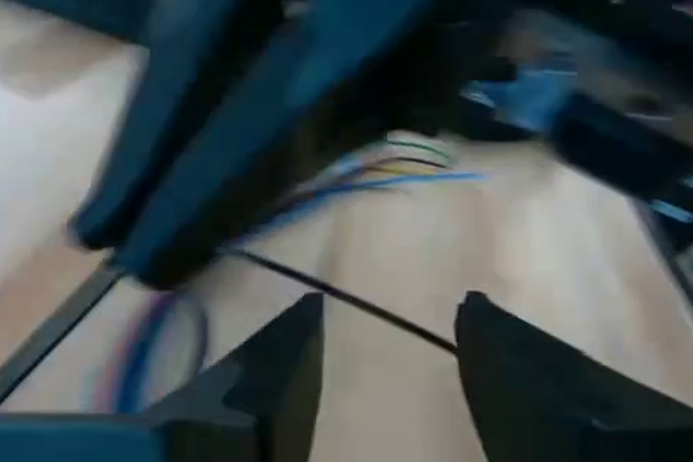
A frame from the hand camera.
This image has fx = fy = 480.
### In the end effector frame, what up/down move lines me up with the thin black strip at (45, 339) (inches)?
Down: 1.3 inches.

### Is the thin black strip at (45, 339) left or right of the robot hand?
Left.

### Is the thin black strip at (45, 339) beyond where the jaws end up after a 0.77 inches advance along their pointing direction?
Yep.

